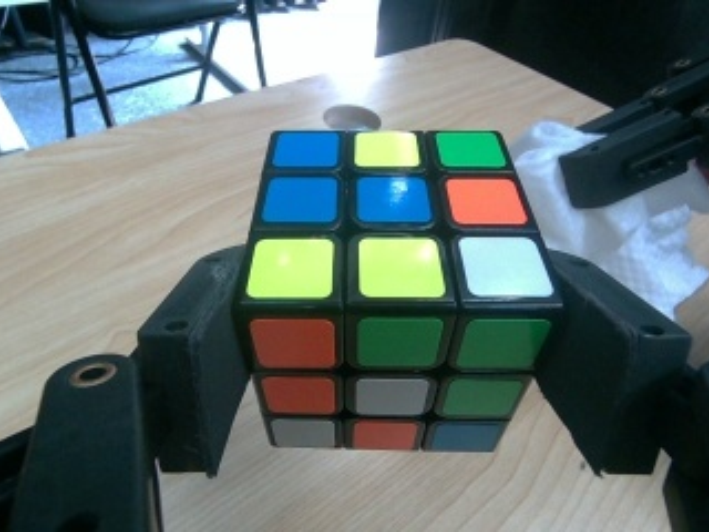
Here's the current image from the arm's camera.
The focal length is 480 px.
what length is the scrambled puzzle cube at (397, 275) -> 69 mm
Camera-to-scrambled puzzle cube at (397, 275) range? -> 76 mm
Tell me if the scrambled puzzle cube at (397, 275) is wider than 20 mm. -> yep
